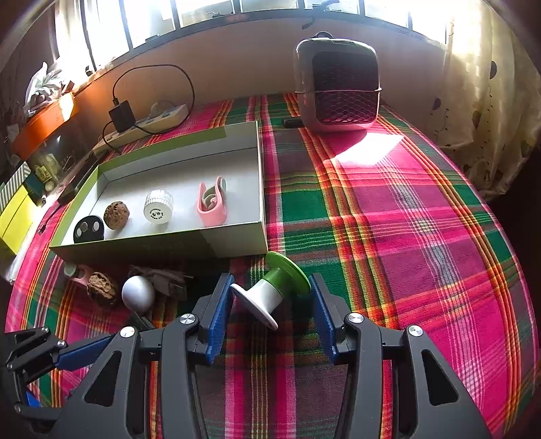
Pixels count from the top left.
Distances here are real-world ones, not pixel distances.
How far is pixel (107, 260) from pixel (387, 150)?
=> It's about 33.1 centimetres.
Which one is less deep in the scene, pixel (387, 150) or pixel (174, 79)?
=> Pixel (387, 150) is nearer.
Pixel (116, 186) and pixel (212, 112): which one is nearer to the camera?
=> It looks like pixel (116, 186) is nearer.
